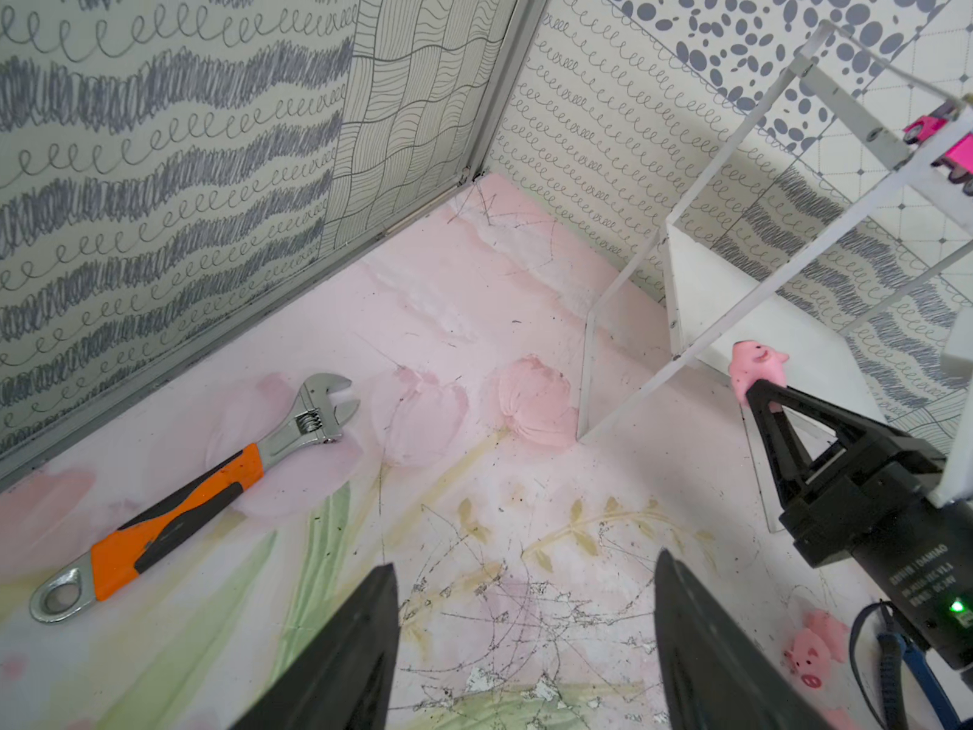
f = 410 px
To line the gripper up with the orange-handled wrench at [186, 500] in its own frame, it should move 21.3 centimetres left and 10.3 centimetres down.
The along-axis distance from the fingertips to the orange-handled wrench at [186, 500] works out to 12.8 centimetres.
